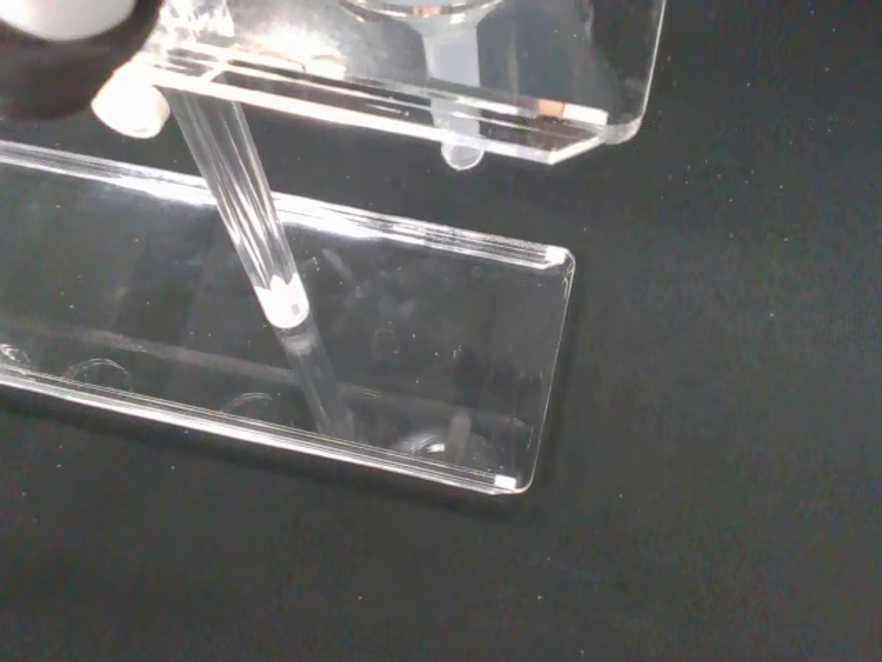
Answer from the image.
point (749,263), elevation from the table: 0.0 cm
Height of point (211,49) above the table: 17.3 cm
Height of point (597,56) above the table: 17.8 cm
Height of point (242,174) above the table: 9.0 cm
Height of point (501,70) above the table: 17.7 cm
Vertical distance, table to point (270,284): 3.4 cm
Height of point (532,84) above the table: 17.7 cm
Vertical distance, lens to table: 28.1 cm
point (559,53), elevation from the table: 17.8 cm
